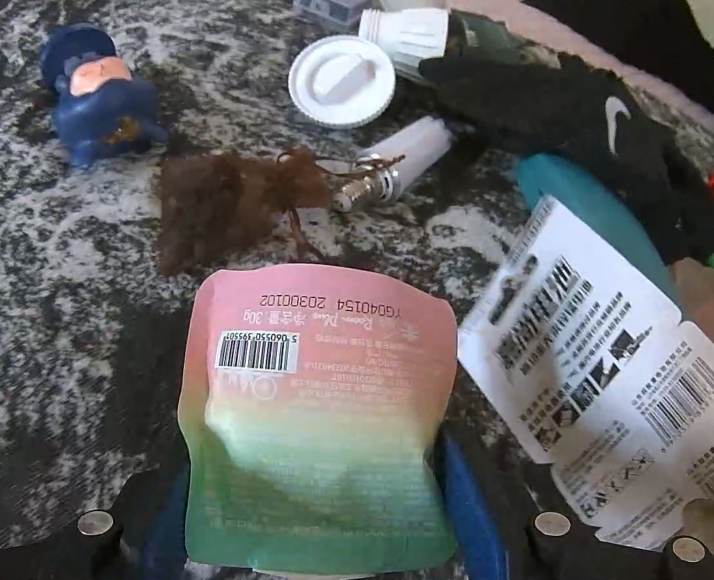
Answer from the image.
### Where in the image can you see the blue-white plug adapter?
Not in frame

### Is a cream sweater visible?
No

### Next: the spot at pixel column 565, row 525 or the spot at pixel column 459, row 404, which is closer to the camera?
spot at pixel column 565, row 525

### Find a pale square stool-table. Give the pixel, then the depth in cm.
No pale square stool-table in view

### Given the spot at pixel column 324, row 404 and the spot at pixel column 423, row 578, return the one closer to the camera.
spot at pixel column 324, row 404

